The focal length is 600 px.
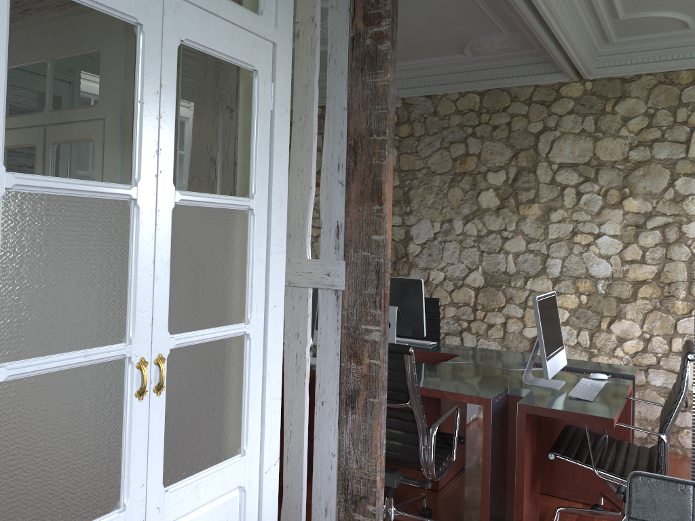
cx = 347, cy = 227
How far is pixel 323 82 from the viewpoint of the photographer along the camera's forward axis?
5.80 m

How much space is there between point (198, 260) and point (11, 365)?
63cm

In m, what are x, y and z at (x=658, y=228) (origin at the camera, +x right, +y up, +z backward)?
(2.29, -0.01, -4.43)

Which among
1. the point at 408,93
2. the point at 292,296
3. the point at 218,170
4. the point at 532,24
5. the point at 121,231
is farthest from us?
the point at 408,93

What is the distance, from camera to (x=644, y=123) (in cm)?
450

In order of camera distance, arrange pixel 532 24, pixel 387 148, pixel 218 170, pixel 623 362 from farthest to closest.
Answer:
pixel 623 362 → pixel 532 24 → pixel 387 148 → pixel 218 170

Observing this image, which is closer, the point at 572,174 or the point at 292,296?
the point at 292,296

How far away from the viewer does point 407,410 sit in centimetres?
272

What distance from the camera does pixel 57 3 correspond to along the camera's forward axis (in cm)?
145

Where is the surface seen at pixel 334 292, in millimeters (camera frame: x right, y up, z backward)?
(-54, -269, -2460)

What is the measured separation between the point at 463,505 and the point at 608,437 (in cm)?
88

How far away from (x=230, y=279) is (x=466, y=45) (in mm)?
3288

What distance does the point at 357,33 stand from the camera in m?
2.43

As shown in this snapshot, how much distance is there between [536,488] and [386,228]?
168 cm

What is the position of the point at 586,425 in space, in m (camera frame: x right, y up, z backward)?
(1.11, -0.92, -2.80)

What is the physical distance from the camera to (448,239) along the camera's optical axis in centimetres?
524

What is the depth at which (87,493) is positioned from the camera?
1.55 meters

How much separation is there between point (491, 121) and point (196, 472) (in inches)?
156

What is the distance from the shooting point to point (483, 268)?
508cm

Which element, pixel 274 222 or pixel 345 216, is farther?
pixel 345 216

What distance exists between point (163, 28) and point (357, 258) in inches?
44.3

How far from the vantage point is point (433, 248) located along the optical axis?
5.31m
